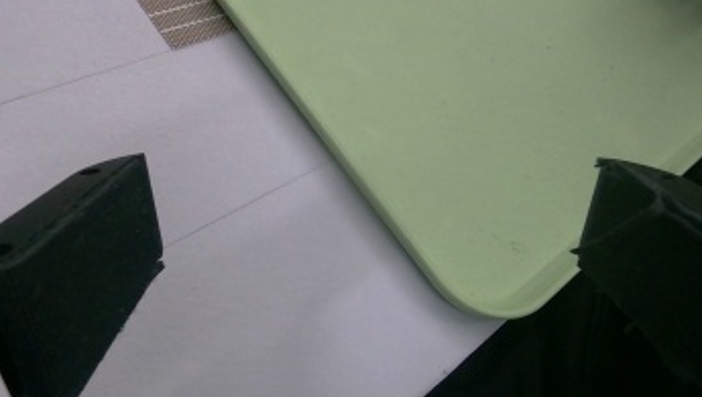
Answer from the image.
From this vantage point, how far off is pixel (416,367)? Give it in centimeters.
About 17.7cm from the camera.
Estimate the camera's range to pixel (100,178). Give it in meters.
Around 0.076m.
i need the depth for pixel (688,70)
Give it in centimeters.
Looks like 32.4cm.
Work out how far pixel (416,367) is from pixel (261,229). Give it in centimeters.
Straight line: 8.6cm.
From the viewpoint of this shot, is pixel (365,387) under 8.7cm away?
No.
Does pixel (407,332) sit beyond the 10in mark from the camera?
No.
